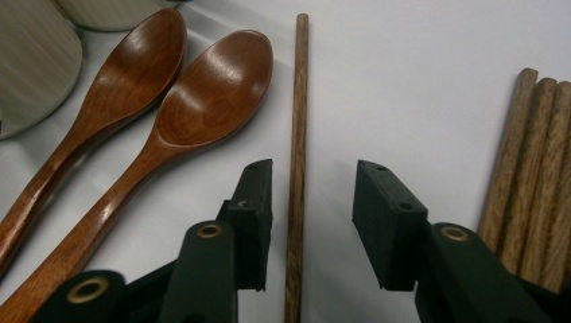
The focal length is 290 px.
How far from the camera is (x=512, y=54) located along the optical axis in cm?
15.2

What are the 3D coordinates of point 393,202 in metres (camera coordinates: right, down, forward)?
(0.026, 0.010, 0.069)

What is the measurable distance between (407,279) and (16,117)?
0.539 feet

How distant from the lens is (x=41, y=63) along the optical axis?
0.13 m

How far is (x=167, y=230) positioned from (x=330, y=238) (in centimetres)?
6.4

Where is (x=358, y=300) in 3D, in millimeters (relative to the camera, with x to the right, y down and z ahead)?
(26, 49, 102)

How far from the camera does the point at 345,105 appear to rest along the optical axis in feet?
0.46

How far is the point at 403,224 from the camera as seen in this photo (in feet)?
0.22

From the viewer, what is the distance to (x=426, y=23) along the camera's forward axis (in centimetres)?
16.4

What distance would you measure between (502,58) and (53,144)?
0.23 meters

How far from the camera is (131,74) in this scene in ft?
0.48

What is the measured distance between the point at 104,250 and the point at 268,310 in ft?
0.22

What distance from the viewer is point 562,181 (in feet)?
0.37

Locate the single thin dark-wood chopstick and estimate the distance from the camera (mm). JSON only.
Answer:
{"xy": [296, 167], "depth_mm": 124}

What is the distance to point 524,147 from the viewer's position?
0.12m

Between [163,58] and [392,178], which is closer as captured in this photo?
[392,178]

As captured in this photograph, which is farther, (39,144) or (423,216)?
(39,144)

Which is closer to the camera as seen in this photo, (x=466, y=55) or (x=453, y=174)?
(x=453, y=174)
